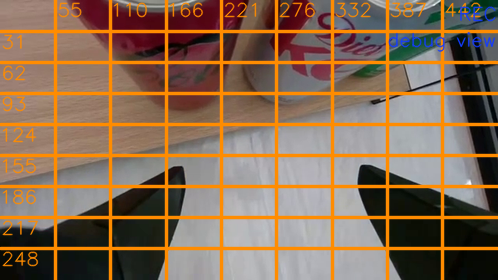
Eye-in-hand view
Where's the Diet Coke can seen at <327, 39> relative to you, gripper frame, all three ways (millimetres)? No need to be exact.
Right by 21 mm, then up by 58 mm, then forward by 13 mm.
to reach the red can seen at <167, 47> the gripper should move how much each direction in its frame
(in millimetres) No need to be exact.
Left by 38 mm, then up by 55 mm, then back by 6 mm.
